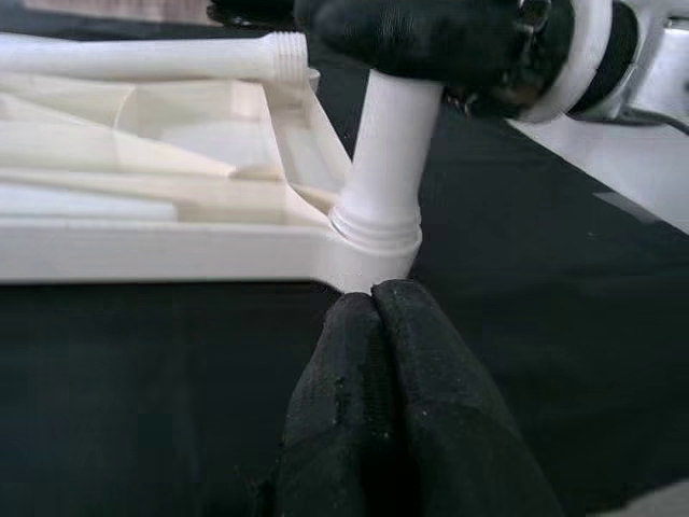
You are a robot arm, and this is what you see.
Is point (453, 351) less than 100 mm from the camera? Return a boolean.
true
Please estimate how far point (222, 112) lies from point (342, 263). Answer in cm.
approximately 21.8 cm
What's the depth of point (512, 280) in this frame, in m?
approximately 0.283 m
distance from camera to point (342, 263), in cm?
approximately 23.2 cm
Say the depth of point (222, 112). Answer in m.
approximately 0.375 m
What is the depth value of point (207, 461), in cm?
approximately 16.5 cm
